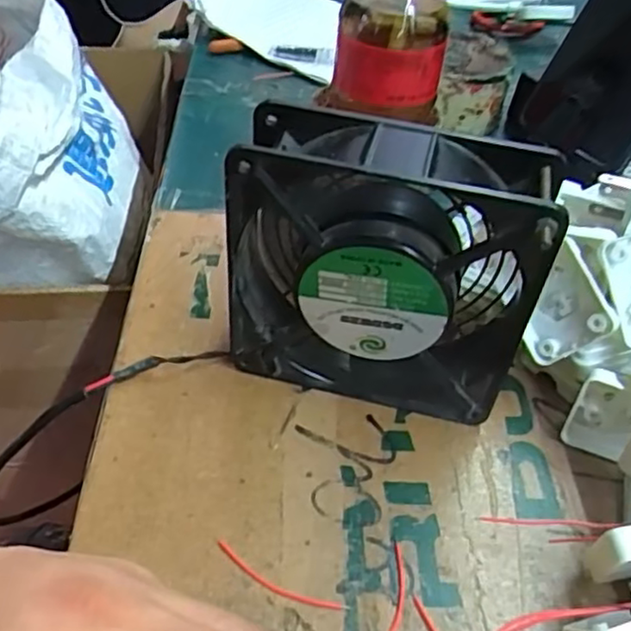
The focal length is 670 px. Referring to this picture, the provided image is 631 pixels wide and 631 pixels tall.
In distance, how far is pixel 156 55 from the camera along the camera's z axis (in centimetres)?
72.7

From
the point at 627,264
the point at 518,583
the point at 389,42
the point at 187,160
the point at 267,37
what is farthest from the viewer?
the point at 267,37

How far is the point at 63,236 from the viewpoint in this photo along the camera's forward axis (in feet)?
1.451

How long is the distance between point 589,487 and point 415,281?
0.121 meters

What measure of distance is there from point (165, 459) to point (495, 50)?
0.385m

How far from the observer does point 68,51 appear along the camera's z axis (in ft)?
1.611

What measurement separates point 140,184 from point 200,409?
34.4 cm

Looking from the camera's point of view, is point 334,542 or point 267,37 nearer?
point 334,542

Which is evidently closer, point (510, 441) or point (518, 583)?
point (518, 583)

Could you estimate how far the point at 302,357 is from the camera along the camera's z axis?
308mm

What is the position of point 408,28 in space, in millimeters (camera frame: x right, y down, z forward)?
(48, -150, 347)

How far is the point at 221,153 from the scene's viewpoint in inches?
17.34

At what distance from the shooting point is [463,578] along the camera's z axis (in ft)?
0.822

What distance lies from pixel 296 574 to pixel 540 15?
0.555m

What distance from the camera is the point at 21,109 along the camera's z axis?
16.16 inches

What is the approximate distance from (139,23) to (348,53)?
2.456ft

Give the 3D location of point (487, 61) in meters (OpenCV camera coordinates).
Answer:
(0.131, -0.194, 0.509)

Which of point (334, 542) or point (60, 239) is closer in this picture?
point (334, 542)

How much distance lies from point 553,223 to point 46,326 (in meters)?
0.380

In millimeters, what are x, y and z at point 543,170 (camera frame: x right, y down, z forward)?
(83, -53, 241)

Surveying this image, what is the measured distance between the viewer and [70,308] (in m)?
0.471

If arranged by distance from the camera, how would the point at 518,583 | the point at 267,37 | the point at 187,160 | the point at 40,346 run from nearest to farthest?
the point at 518,583 → the point at 187,160 → the point at 40,346 → the point at 267,37

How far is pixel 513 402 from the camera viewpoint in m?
0.311
